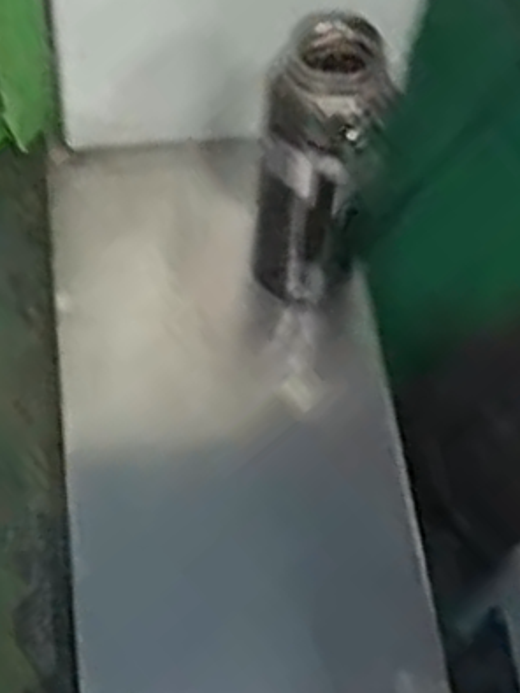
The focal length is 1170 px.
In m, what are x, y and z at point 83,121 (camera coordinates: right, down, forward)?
(-0.143, -0.180, 0.949)

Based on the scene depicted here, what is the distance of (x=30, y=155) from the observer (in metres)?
0.965

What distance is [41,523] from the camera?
0.834 metres

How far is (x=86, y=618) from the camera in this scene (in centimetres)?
80.8

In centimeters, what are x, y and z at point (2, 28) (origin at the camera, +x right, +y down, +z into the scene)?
(-19.2, -23.5, 87.4)

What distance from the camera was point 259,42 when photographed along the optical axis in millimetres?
896

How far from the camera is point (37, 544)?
82.7 cm

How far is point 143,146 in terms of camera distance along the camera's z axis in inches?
37.82

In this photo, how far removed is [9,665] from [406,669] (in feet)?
0.882

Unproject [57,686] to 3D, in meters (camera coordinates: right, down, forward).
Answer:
(-0.137, 0.230, 0.774)

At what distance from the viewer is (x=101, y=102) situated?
935 mm

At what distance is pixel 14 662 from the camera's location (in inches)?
31.02

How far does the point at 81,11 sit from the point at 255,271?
9.09 inches

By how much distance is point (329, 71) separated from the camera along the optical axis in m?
0.741
